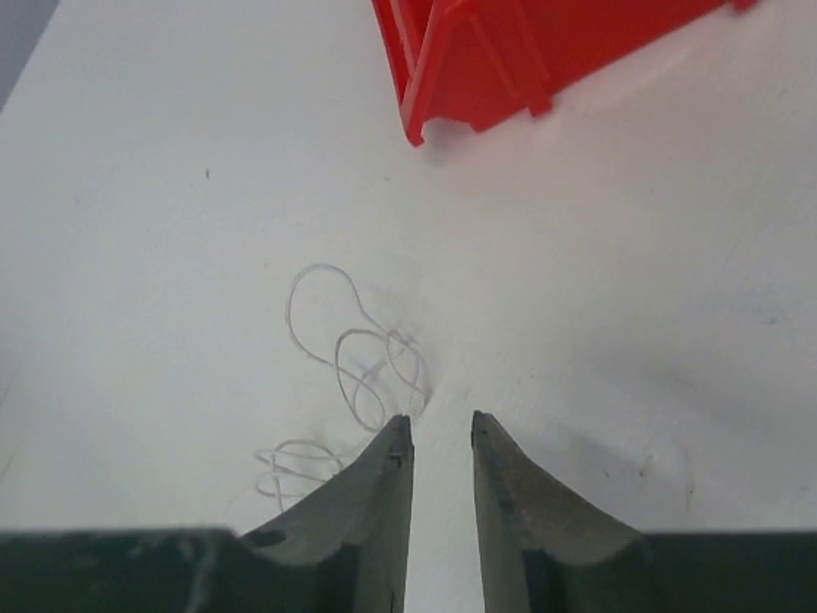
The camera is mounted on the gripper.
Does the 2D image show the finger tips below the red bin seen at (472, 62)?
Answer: yep
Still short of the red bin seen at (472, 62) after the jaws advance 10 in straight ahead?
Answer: nope
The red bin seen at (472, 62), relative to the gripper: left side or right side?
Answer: right
